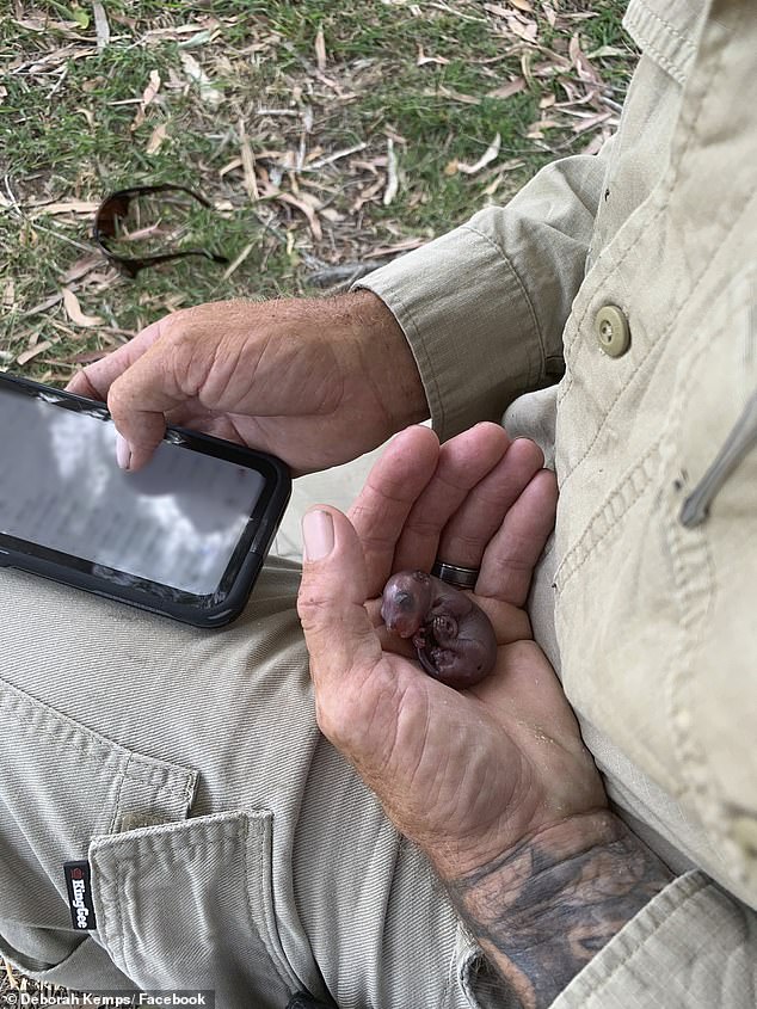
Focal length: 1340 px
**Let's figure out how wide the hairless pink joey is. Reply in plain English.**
Around 0.031 m, I'd say.

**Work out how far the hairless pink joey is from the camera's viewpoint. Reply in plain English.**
Roughly 0.547 m from the viewpoint.

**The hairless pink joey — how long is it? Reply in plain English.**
Best guess, 0.056 m.

